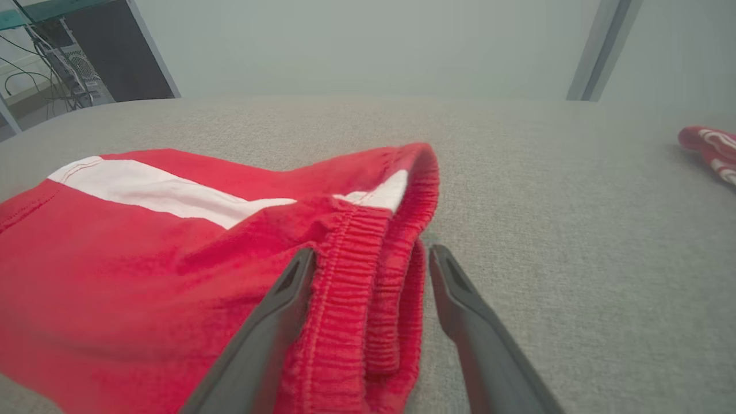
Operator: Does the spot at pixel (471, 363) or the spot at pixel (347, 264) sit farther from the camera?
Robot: spot at pixel (347, 264)
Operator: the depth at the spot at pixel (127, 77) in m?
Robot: 1.012
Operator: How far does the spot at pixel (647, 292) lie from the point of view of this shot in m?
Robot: 0.137
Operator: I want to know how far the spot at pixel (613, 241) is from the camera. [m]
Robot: 0.160
